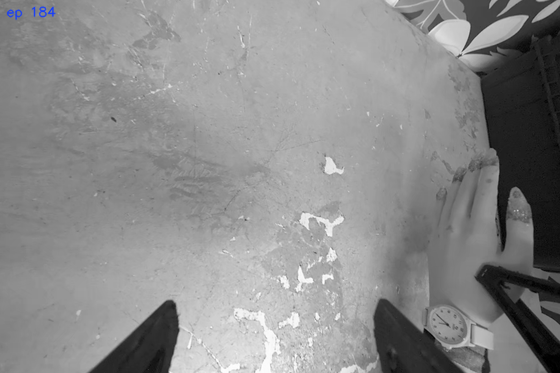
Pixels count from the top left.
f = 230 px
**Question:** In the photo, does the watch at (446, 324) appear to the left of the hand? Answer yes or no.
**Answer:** no

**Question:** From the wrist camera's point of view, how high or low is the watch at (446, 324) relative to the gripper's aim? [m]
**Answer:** 0.112 m down

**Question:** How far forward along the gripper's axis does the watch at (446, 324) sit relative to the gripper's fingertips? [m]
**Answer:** about 0.069 m

